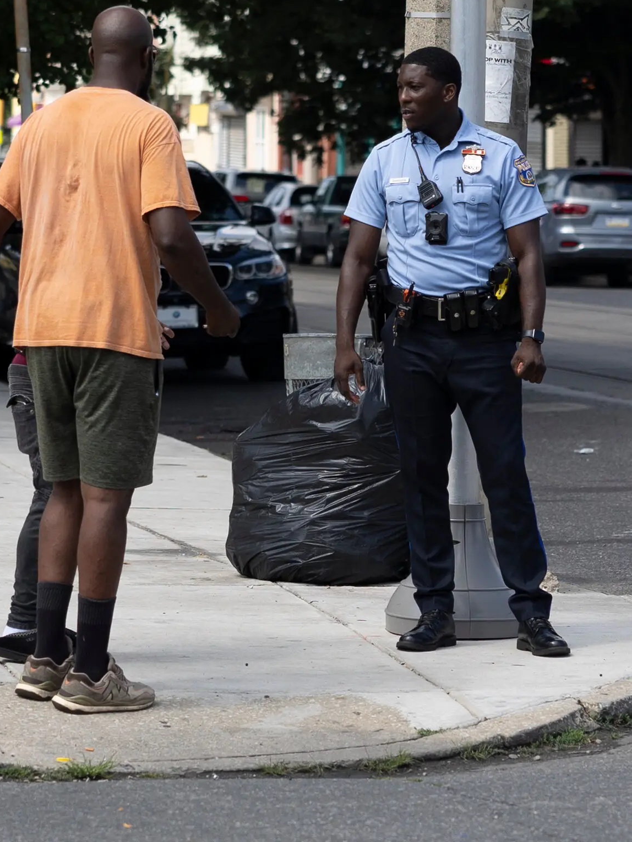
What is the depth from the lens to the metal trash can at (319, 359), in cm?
1261.7
